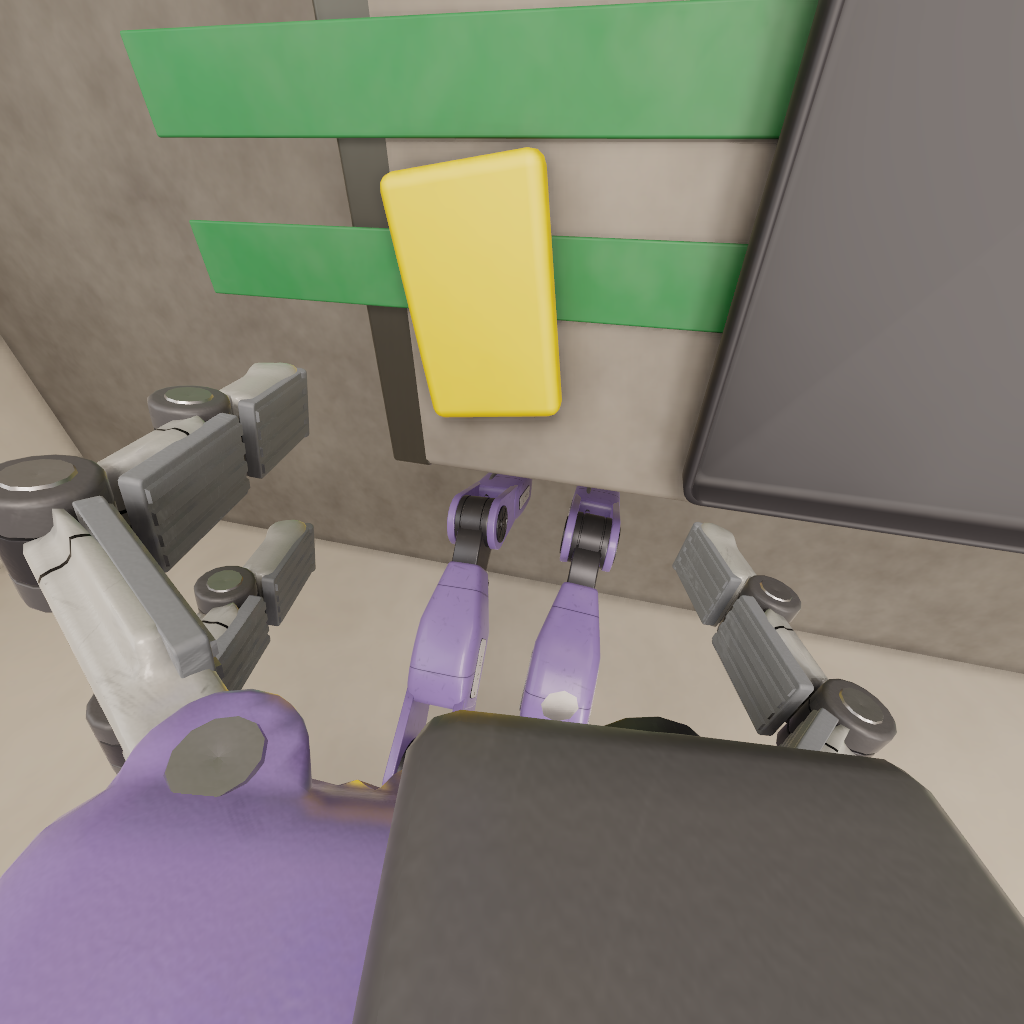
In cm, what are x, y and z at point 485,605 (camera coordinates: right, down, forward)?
(-4.5, 15.8, 76.2)

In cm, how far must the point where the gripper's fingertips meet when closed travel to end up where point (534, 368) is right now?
15.0

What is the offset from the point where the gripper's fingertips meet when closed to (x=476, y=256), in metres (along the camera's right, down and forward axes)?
(-0.017, -0.140, 0.091)

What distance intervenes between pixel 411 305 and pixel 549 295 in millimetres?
84

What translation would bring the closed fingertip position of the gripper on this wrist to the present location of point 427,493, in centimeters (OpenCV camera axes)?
(-26.8, -6.0, 128.5)

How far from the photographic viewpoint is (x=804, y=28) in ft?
0.595

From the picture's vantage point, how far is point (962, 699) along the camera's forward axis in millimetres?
1227

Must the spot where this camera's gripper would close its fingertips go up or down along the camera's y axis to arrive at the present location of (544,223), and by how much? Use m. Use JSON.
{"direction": "up", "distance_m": 0.149}

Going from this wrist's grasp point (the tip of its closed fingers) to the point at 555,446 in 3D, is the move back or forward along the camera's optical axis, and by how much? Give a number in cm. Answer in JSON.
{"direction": "forward", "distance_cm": 17.4}

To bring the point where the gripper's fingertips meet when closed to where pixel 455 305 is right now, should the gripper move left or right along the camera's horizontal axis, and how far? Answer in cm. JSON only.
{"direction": "left", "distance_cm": 3.1}

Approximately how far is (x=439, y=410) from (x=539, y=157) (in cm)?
15.1

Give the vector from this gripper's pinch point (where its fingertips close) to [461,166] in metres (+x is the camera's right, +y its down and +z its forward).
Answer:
(-0.023, -0.172, 0.069)

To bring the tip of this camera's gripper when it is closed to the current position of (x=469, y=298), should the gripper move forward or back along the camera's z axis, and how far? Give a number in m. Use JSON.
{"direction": "forward", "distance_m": 0.105}

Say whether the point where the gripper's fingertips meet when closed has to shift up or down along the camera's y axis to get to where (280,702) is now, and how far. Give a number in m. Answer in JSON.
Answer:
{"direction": "down", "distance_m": 0.019}

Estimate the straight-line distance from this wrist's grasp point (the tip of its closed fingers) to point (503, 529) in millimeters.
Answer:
665

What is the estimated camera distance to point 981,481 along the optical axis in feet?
0.874

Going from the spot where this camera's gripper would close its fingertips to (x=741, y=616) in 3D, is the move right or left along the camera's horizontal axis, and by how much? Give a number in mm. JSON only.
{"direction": "right", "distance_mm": 65}

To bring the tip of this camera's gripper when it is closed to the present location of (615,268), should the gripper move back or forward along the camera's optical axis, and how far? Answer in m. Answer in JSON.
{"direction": "forward", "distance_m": 0.094}

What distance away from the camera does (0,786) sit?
103.9 centimetres

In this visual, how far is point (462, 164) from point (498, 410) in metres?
0.130
